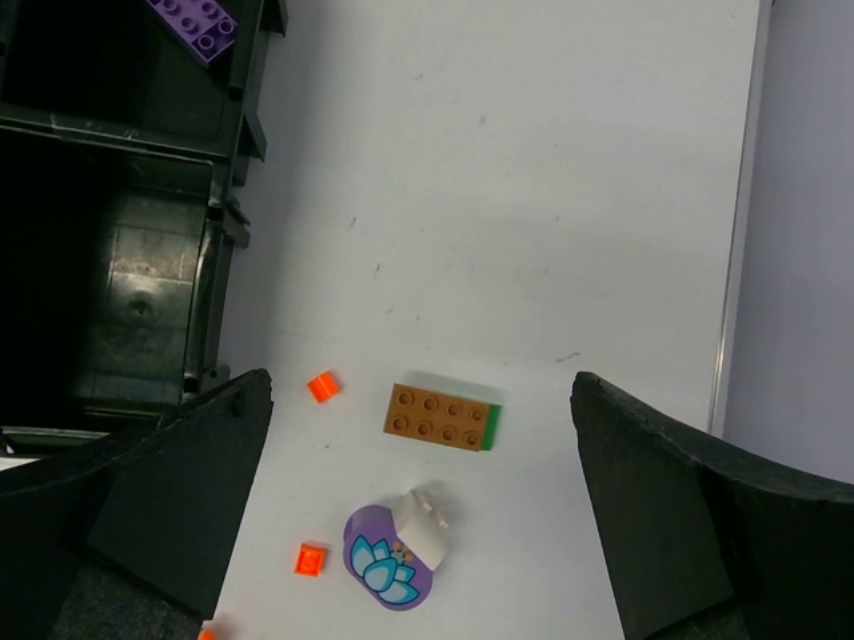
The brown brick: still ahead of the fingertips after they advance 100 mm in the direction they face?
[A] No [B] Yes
[A]
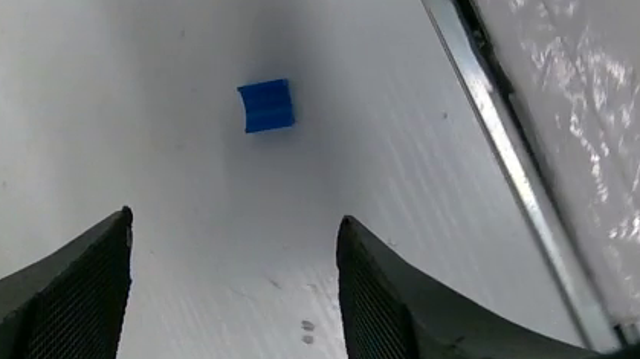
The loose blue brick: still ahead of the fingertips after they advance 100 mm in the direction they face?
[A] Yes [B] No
[B]
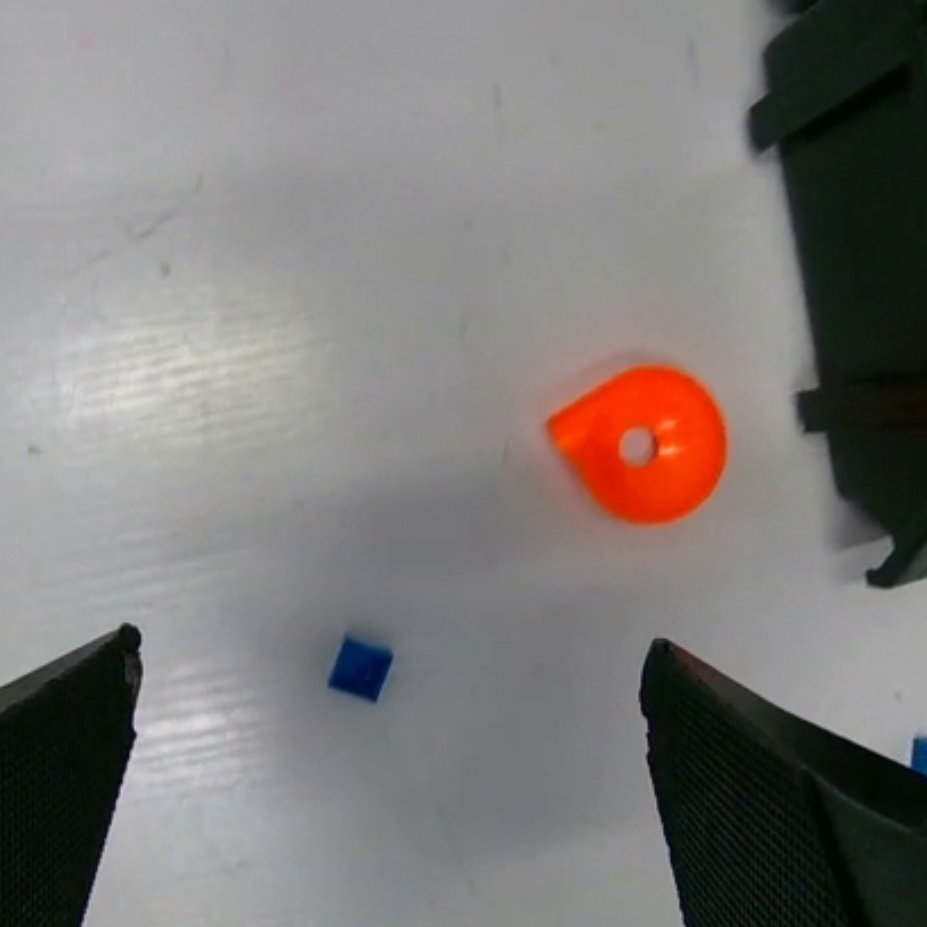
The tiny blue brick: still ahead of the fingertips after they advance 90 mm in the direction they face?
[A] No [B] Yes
[A]
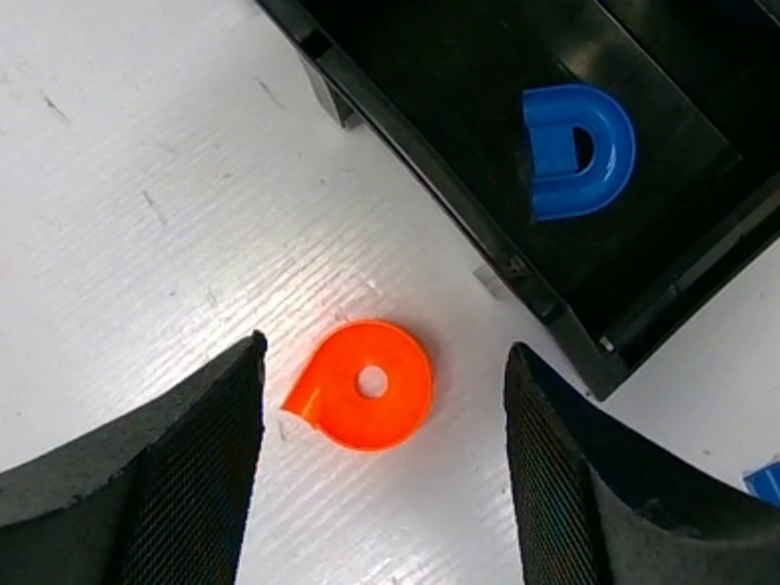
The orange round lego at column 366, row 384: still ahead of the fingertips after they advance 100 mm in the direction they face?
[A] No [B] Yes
[A]
